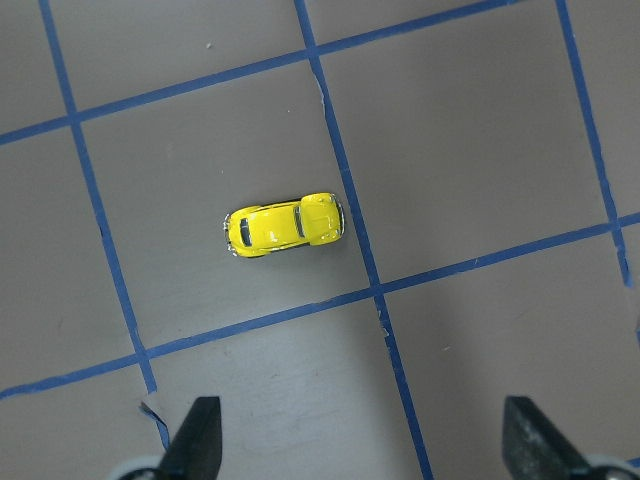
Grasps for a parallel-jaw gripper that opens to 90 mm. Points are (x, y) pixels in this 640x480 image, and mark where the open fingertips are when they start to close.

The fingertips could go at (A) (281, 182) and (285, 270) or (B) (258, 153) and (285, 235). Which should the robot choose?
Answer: A

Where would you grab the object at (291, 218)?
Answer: [[279, 192], [292, 257]]

